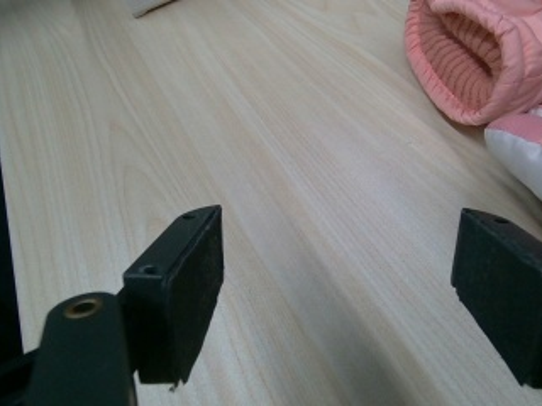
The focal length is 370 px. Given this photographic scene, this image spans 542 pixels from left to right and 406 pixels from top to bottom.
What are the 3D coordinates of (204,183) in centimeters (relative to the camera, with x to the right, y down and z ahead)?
(-3.4, -1.0, 19.4)

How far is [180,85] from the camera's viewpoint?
245mm

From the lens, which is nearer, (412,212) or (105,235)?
(412,212)

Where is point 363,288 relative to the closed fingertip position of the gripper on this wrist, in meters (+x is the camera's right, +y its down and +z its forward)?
(0.019, 0.028, 0.035)

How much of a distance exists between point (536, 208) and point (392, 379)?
9.5 cm

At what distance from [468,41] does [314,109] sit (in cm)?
8.3

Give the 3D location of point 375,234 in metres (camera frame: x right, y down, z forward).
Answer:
(0.046, 0.014, 0.158)

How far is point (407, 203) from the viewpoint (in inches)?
6.39

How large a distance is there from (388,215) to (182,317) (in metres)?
0.114

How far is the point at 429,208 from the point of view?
0.159 metres

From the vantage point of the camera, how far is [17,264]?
0.190 m

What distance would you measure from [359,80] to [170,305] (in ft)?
0.607

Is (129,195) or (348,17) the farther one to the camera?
(348,17)

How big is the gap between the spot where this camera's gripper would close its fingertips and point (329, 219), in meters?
0.056

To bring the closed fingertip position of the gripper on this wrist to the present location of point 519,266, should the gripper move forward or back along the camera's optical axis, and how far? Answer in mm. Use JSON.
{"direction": "back", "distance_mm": 42}

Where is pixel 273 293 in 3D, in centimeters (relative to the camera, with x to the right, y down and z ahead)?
(0.1, 3.8, 15.4)

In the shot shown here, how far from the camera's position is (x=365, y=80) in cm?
21.2

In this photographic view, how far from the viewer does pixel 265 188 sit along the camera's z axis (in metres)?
0.184

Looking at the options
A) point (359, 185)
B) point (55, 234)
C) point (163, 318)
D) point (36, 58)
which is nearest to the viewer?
point (163, 318)

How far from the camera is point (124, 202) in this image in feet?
0.652

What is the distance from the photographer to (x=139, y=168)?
0.689 ft

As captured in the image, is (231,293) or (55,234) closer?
(231,293)

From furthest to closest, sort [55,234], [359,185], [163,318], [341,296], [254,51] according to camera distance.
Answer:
[254,51] → [55,234] → [359,185] → [341,296] → [163,318]

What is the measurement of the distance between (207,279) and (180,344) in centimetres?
2.0

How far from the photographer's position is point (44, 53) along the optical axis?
0.300 metres

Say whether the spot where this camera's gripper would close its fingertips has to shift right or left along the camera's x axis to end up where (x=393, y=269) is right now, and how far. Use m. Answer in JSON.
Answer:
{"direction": "right", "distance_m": 0.032}

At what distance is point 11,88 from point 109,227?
0.167 metres
